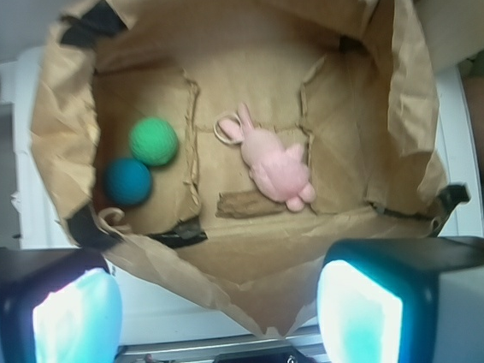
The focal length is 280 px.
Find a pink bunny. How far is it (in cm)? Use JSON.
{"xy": [279, 173], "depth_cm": 22.7}
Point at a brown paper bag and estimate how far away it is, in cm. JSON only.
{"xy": [191, 38], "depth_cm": 25.6}
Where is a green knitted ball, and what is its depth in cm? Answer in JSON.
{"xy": [154, 140], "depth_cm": 22.5}
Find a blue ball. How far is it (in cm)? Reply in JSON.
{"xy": [127, 179], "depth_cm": 22.7}
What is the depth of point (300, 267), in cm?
19.1
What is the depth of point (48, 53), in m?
0.154
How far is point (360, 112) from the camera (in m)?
0.258
